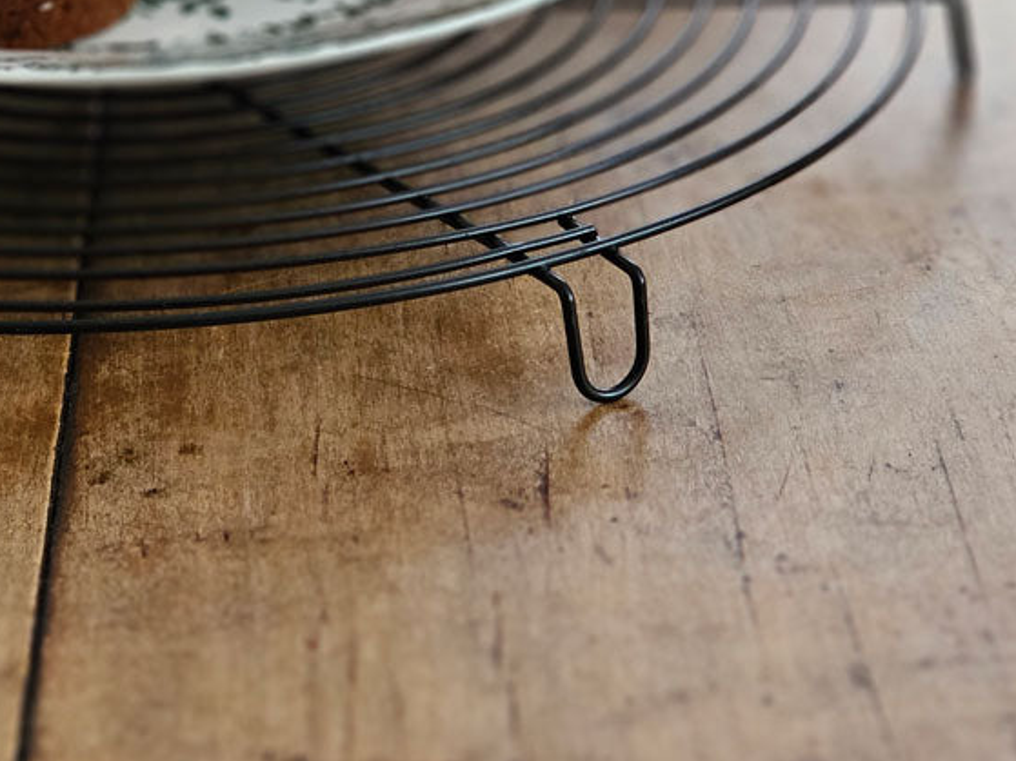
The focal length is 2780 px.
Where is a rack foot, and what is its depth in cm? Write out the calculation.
Location: (575, 322)
Opposite edges: (575, 218), (618, 398)
Span in the image = √((618 - 575)² + (398 - 218)²) = 185 px
Real span ≈ 3.2 cm
Depth = focal length · real span / span in the image = 2780 · 3.2 / 185 = 48.1 cm
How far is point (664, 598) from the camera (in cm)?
44.8
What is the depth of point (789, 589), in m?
0.45
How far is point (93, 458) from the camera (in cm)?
48.0
